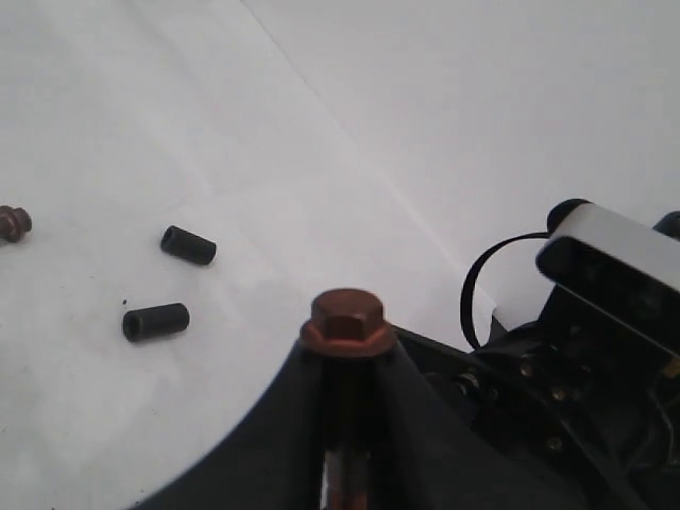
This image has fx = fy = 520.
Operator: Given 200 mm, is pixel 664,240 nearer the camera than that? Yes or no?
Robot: Yes
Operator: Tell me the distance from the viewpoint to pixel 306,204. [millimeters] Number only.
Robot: 525
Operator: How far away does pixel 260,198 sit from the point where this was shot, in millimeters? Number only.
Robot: 473
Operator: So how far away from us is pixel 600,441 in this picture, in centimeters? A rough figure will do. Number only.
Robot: 17
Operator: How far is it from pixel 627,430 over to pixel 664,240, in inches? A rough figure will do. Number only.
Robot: 3
